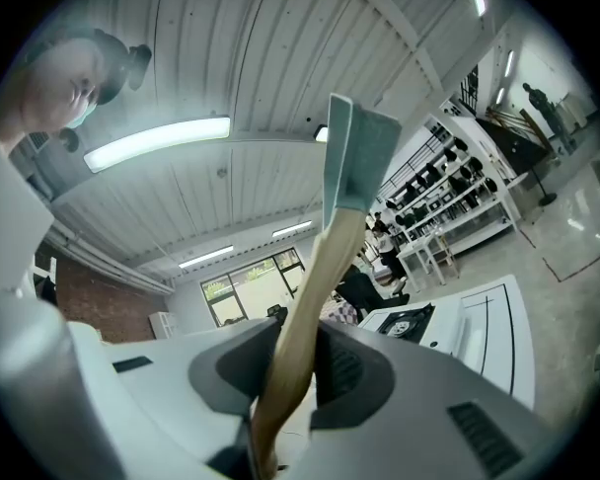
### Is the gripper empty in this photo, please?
No, it is holding something.

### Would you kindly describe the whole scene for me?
A gripper holds a tool with a curved wooden handle and a blue-green end inside a large room with a pale, ribbed ceiling and long bright lights. A person with tied-back hair is at the upper left, and white shelving filled with dark items stands on the right. Windows and more people can be seen in the background.

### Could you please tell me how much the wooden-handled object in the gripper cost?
I'm sorry, but the photo doesn't show what it cost.

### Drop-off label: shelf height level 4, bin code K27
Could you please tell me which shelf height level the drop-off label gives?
Level 4.

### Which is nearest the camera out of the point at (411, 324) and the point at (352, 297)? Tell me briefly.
Going with the point at (411, 324).

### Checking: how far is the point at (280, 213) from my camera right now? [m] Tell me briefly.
Estimated at 3.4 m.

